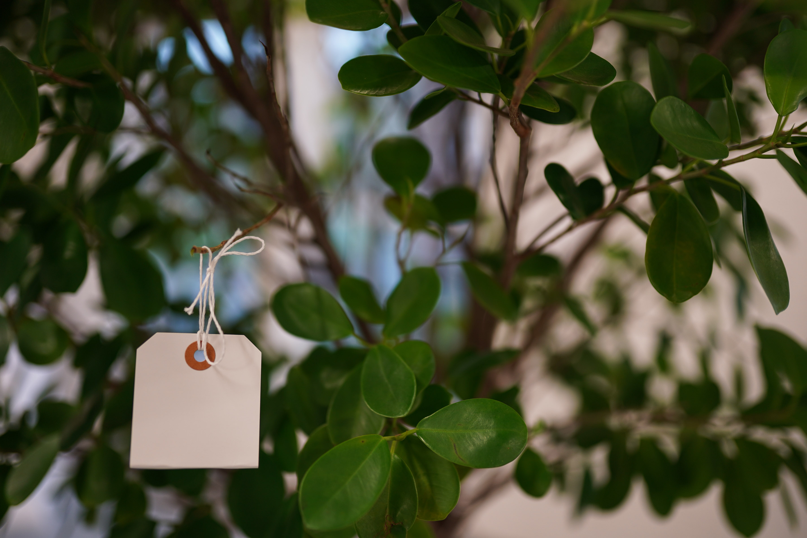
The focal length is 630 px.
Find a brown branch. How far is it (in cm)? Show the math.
Position in the image: (243, 233)
Opposite edges: (190, 255), (282, 206)
Apparent span = √((282 − 190)² + (255 − 206)²) = 104 px
Real span ≈ 4.6 cm
Distance from the camera = focal length × real span ÷ apparent span = 630 × 4.6 ÷ 104 = 27.9 cm
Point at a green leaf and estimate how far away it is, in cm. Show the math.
Position in the image: (765, 255)
Opposite edges: (744, 189), (783, 310)
Apparent span = √((783 − 744)² + (310 − 189)²) = 127 px
Real span ≈ 5.5 cm
Distance from the camera = focal length × real span ÷ apparent span = 630 × 5.5 ÷ 127 = 27.3 cm
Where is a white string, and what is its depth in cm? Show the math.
Position in the image: (211, 294)
Opposite edges: (204, 359), (236, 230)
Apparent span = √((236 − 204)² + (359 − 230)²) = 133 px
Real span ≈ 6.2 cm
Distance from the camera = focal length × real span ÷ apparent span = 630 × 6.2 ÷ 133 = 29.4 cm
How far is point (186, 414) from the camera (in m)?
0.29
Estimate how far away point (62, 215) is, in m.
0.39
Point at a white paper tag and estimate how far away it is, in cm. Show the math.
Position in the image: (195, 405)
Opposite edges: (166, 468), (229, 335)
Apparent span = √((229 − 166)² + (468 − 335)²) = 147 px
Real span ≈ 6.9 cm
Distance from the camera = focal length × real span ÷ apparent span = 630 × 6.9 ÷ 147 = 29.6 cm
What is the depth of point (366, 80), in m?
0.28
